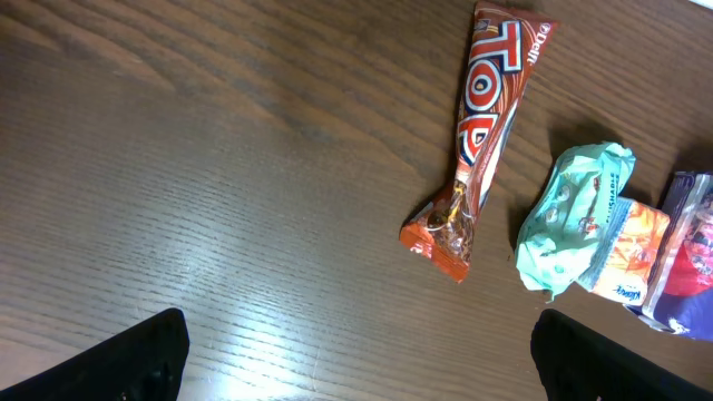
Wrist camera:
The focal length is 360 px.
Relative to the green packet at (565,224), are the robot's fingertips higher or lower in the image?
lower

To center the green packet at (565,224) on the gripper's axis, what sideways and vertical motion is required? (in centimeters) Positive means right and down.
(+13.8, +4.8)

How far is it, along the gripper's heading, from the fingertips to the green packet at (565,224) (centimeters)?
14.0

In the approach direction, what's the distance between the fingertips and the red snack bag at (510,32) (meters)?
0.162

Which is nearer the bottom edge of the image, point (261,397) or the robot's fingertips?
point (261,397)

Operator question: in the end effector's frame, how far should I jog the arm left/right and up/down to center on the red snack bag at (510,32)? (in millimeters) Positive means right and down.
(+88, -68)

